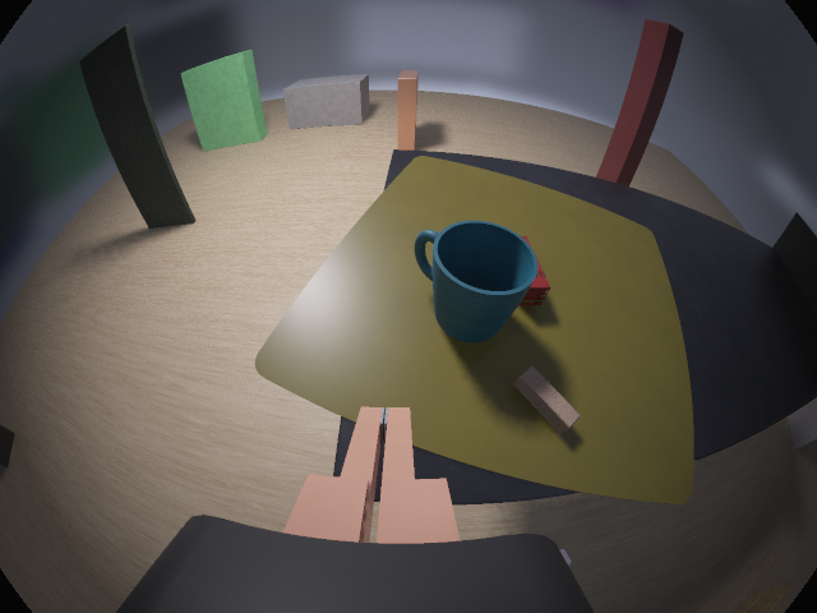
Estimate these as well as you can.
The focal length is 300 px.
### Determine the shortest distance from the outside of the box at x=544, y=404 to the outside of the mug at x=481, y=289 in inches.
1.6

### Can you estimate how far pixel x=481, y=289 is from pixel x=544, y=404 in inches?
4.9

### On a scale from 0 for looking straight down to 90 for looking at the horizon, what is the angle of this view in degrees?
37

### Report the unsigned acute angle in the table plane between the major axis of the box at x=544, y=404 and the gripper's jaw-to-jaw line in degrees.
54

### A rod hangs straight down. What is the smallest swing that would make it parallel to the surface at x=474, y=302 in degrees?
3

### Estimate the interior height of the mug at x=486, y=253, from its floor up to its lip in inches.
2.7

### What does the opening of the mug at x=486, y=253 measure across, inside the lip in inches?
2.9

